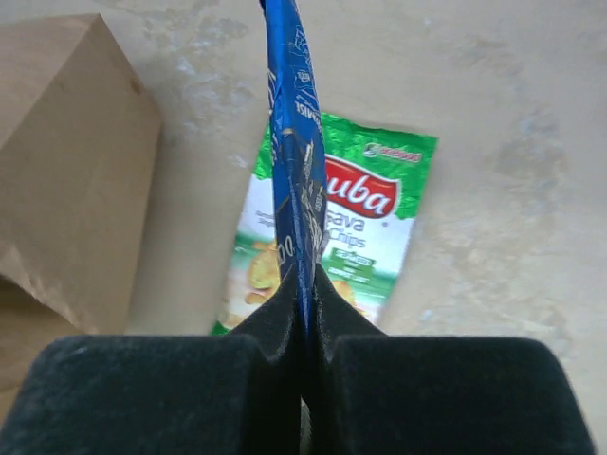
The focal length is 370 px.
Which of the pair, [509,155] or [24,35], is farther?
[509,155]

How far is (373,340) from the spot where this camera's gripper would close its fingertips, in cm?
11.5

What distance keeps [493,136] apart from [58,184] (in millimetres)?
445

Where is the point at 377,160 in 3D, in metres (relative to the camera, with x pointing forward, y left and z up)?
(0.414, -0.076, 0.080)

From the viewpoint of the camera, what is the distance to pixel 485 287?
436mm

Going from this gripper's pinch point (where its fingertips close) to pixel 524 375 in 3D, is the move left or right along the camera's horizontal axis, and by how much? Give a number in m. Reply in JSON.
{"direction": "right", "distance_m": 0.020}

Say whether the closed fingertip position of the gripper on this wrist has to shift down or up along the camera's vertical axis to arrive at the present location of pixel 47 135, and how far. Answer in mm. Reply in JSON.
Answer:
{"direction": "up", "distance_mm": 82}

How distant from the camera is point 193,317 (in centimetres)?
43.1

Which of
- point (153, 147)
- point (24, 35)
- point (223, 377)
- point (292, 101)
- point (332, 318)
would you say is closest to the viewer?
point (223, 377)

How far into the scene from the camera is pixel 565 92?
448mm

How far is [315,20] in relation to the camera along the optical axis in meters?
0.449

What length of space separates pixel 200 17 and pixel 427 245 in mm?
387

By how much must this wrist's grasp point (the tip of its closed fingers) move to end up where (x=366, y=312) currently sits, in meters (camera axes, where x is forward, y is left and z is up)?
(0.256, -0.063, -0.071)

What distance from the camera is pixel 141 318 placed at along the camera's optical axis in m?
0.430

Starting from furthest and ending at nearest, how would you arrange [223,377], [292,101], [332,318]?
1. [292,101]
2. [332,318]
3. [223,377]

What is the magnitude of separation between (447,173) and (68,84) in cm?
38.5

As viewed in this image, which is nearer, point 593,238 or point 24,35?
point 24,35

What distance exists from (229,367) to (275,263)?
1.250 feet

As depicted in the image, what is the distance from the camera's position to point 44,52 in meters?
0.290

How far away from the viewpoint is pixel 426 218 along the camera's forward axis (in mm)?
439

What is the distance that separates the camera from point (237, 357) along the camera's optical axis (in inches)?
1.33

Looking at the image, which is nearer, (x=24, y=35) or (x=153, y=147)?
(x=24, y=35)

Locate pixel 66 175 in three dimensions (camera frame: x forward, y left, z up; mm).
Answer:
(258, 170, 40)

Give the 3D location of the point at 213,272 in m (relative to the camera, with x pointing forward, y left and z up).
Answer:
(0.433, 0.112, -0.047)

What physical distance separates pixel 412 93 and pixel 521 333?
1.025ft

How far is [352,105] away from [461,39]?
15.9 cm

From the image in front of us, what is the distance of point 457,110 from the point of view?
1.462 ft
